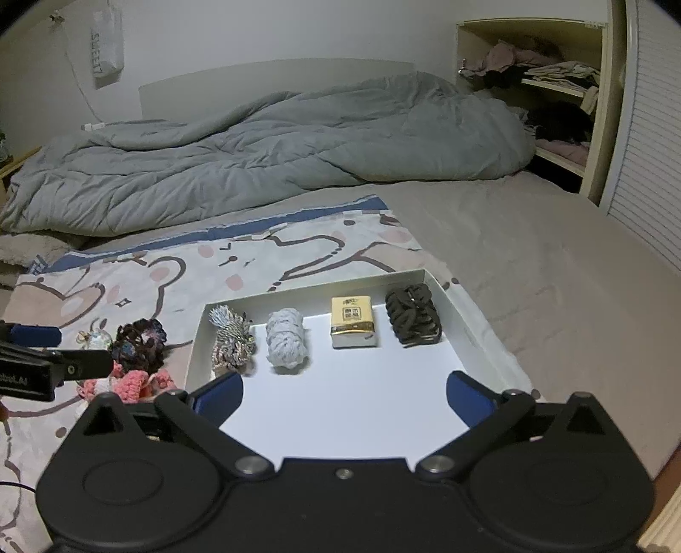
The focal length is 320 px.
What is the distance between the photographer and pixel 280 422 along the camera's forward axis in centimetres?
31.6

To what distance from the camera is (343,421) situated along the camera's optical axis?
0.32m

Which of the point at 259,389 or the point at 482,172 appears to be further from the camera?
the point at 482,172

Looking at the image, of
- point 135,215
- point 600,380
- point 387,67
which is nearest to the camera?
point 600,380

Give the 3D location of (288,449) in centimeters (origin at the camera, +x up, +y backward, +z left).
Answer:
(-15.5, -29.1, 6.0)

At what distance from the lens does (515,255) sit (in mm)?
577

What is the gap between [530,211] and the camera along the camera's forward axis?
0.73 m

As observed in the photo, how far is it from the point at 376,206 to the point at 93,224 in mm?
756

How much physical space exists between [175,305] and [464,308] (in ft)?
1.46

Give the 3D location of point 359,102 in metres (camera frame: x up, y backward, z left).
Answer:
(0.685, -0.971, -0.041)

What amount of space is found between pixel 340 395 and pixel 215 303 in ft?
0.68

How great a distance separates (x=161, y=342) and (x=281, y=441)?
0.720ft

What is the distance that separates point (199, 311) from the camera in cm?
46.1

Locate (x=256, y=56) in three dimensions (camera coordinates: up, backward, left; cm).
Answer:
(94.7, -95.2, 36.1)

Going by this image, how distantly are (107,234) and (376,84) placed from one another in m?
1.02

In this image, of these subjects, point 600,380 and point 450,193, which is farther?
point 450,193

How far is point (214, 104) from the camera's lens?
1.00 meters

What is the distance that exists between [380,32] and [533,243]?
1116 millimetres

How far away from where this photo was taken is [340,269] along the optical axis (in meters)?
0.53

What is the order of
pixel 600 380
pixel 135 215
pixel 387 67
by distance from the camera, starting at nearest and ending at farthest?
pixel 600 380 → pixel 135 215 → pixel 387 67

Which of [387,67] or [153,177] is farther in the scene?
[387,67]

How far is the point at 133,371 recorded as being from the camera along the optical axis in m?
0.31

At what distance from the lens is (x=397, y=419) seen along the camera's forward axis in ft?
1.03
